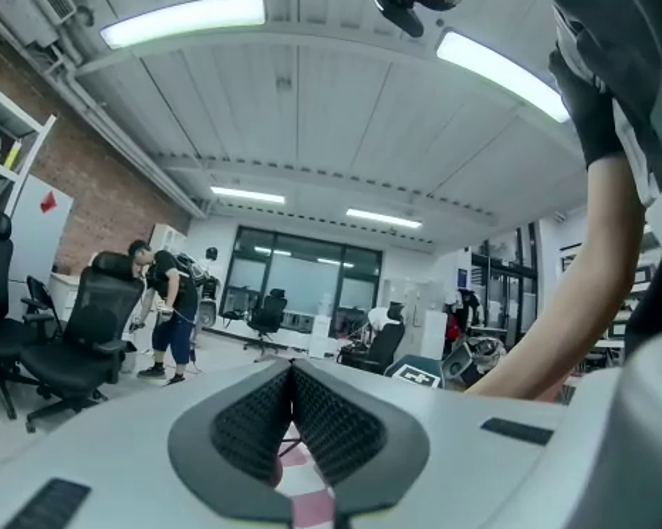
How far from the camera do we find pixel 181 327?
1.635 m

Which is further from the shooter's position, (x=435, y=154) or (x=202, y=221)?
(x=202, y=221)

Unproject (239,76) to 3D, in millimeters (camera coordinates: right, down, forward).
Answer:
(-773, -1740, 1442)

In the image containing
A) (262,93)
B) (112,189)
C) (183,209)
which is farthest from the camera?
(183,209)

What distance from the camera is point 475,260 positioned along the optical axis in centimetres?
532.1

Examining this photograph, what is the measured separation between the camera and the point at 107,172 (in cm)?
182.0

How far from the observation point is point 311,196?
3.764 meters

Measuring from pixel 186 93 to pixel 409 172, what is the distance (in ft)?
9.399

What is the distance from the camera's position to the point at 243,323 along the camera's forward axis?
4319mm

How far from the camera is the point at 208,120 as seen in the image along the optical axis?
6.464 feet

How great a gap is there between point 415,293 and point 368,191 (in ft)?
8.937

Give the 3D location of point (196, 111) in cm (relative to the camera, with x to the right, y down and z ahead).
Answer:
(-148.0, -177.2, 181.6)

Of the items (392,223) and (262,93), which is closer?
(262,93)

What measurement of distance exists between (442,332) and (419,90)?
464.6cm

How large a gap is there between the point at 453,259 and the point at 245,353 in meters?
5.232

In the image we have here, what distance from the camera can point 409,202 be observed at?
125.19 inches

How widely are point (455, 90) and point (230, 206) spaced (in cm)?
463.5

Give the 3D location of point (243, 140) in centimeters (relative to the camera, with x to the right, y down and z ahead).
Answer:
(-108.1, -161.2, 235.1)

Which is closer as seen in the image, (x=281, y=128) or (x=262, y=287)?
(x=281, y=128)

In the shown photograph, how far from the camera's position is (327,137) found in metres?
2.263

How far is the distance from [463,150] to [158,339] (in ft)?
12.510

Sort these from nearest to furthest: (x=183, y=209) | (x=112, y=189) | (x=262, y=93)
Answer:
(x=262, y=93)
(x=112, y=189)
(x=183, y=209)

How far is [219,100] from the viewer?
169.8 cm
